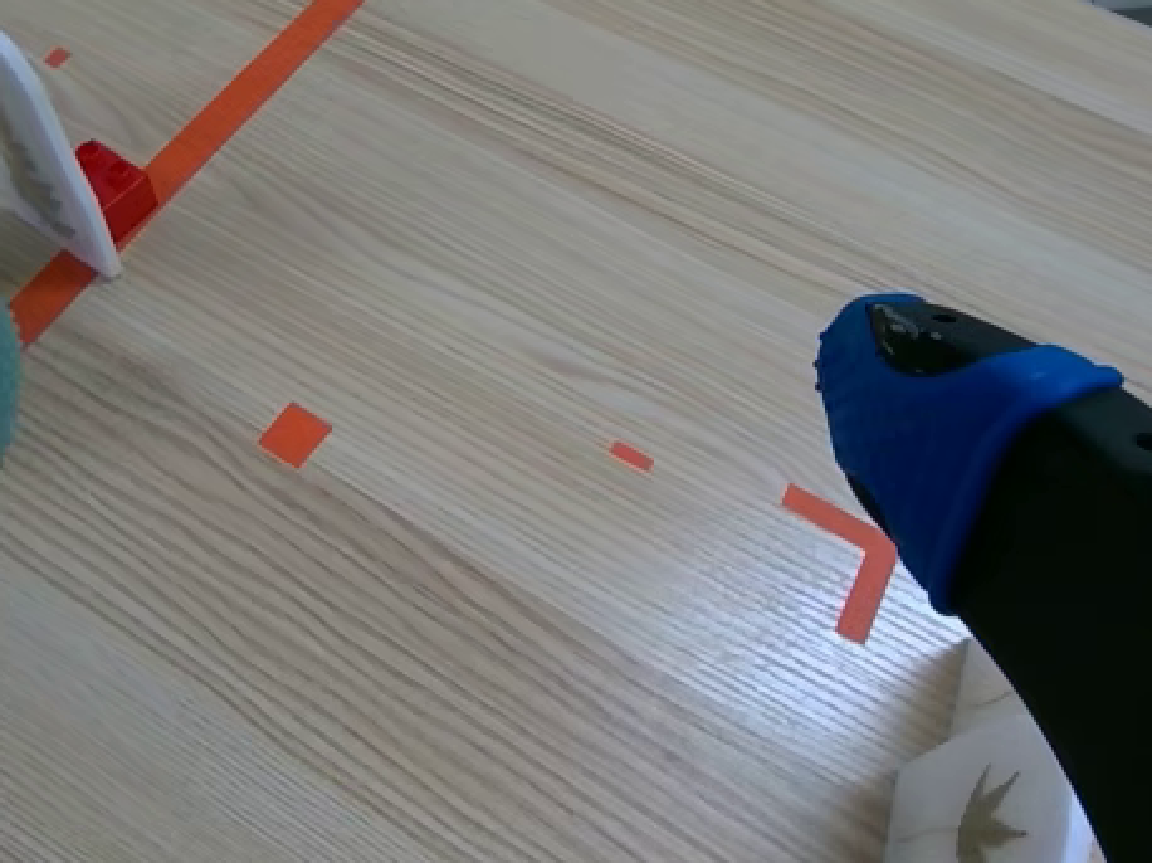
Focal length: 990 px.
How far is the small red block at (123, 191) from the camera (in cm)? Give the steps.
Actual size ≈ 3.3 cm
Opposite edges: (104, 147), (139, 225)
Size in pixels = sqrt((139 - 104)^2 + (225 - 147)^2) = 85 px
Distance from the camera = focal length * actual size / size in pixels = 990 * 3.3 / 85 = 38.4 cm
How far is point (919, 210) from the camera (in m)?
0.416
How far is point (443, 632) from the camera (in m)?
0.319
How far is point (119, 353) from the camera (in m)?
0.363
